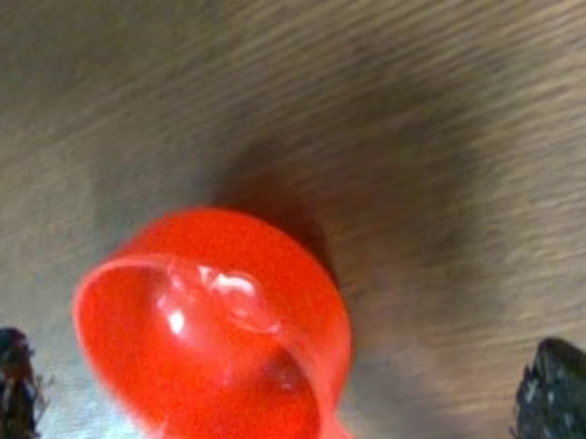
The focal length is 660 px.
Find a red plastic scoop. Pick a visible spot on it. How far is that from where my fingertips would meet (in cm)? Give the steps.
Where the fingertips would meet: at (285, 368), depth ≈ 9.5 cm
Red plastic scoop: at (192, 309), depth ≈ 15.4 cm
Forward = object depth - fingertip depth = 15.4 - 9.5 = 5.9 cm
Right of the fingertips ≈ -2.2 cm
Down from the fingertips ≈ 0.8 cm
Straight-line distance = √(forward² + right² + down²) = √(5.9² + (-2.2)² + 0.8²) = 6.3 cm
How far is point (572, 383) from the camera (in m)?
0.08
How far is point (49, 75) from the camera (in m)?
0.18
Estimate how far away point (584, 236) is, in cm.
12.4
